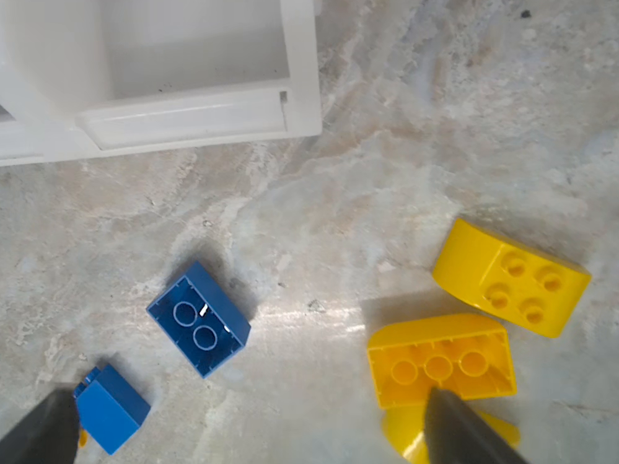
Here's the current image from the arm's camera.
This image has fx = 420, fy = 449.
If someone meant to list the small yellow lego brick at pixel (491,272) and the blue lego at pixel (193,311) from right to left but mistakenly went left to right, which would they name first, the blue lego at pixel (193,311) or the small yellow lego brick at pixel (491,272)?
(a) the blue lego
(b) the small yellow lego brick
a
To get the blue lego at pixel (193,311) out of the picture by the longest sideways route, do I slide it right or left?
(a) right
(b) left
a
